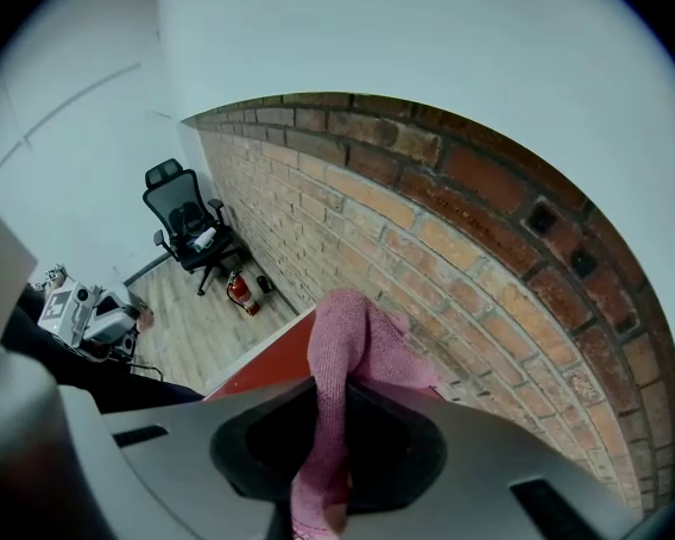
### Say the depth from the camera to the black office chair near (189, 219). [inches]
Depth: 51.3 in.

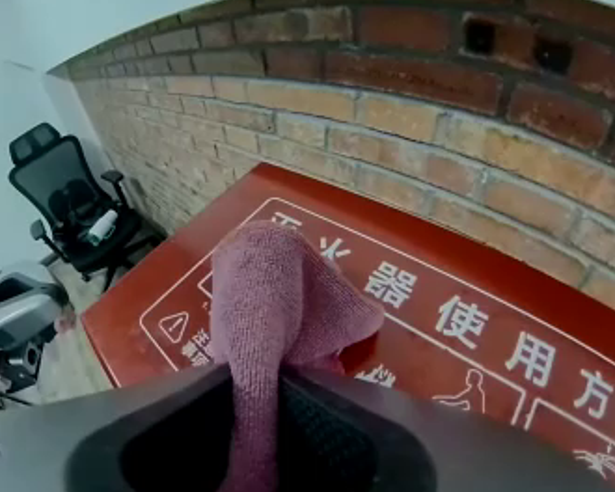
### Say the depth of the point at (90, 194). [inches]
Depth: 57.0 in.

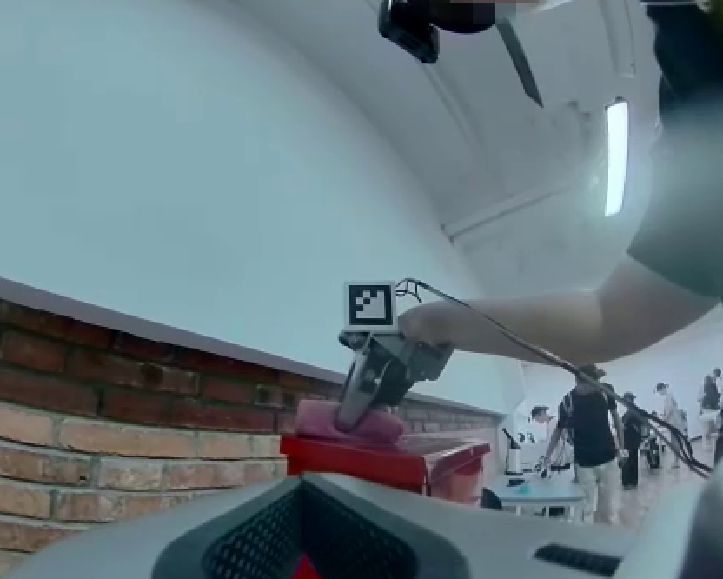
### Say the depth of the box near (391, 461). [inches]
Depth: 8.3 in.

